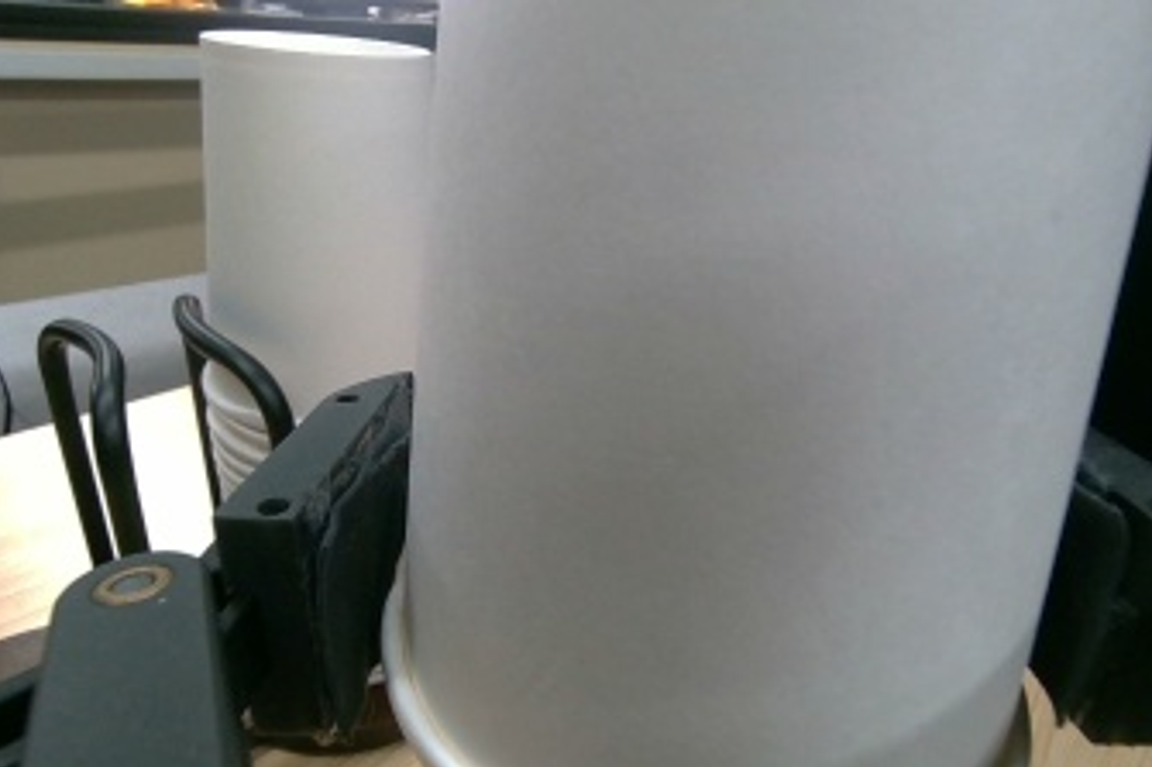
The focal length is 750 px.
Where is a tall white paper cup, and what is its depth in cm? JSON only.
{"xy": [782, 218], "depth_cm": 5.0}
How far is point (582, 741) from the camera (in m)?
0.065
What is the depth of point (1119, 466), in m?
0.077
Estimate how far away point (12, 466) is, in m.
0.342
